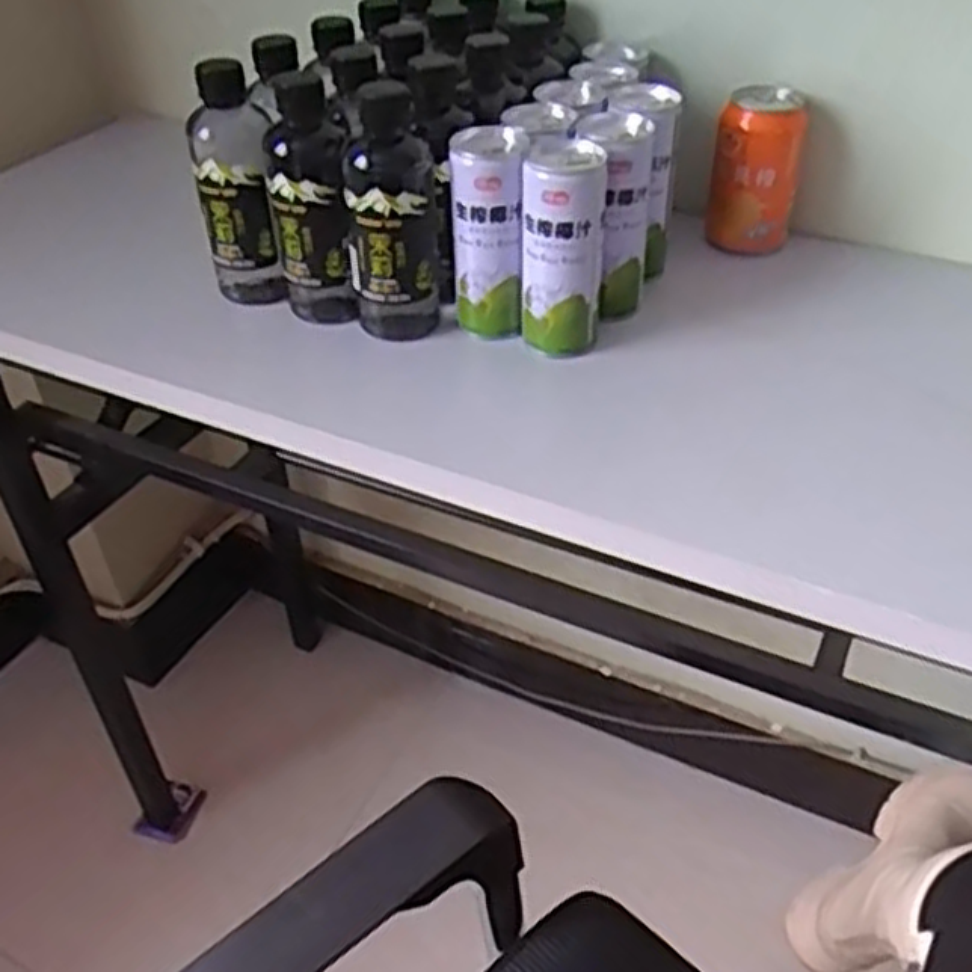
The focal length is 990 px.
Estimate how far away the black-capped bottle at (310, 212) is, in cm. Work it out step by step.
Opposite edges: (297, 70), (317, 323)
Actual span ≈ 17.7 cm
Span in the image = √((317 − 297)² + (323 − 70)²) = 254 px
Depth = focal length × actual span / span in the image = 990 × 17.7 / 254 = 69.0 cm
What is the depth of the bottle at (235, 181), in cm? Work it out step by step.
Opposite edges: (220, 57), (244, 304)
Actual span ≈ 18.0 cm
Span in the image = √((244 − 220)² + (304 − 57)²) = 248 px
Depth = focal length × actual span / span in the image = 990 × 18.0 / 248 = 71.9 cm
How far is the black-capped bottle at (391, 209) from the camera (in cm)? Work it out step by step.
Opposite edges: (382, 79), (399, 340)
Actual span ≈ 17.7 cm
Span in the image = √((399 − 382)² + (340 − 79)²) = 262 px
Depth = focal length × actual span / span in the image = 990 × 17.7 / 262 = 66.9 cm
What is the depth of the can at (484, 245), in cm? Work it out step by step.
Opposite edges: (488, 126), (488, 339)
Actual span ≈ 14.8 cm
Span in the image = 339 − 126 = 213 px
Depth = focal length × actual span / span in the image = 990 × 14.8 / 213 = 68.8 cm
